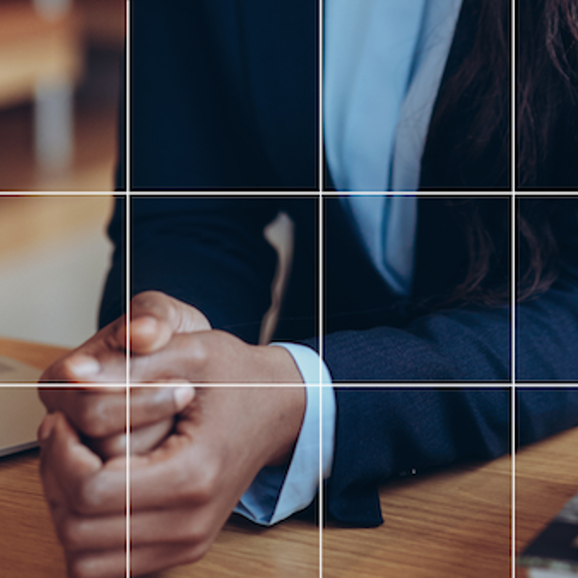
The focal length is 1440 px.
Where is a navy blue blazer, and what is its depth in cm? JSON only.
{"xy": [416, 318], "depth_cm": 75.7}
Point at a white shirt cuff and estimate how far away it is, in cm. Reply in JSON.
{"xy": [301, 467], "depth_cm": 63.9}
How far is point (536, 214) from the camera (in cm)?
76.6
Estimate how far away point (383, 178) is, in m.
0.795
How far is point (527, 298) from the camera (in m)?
0.758
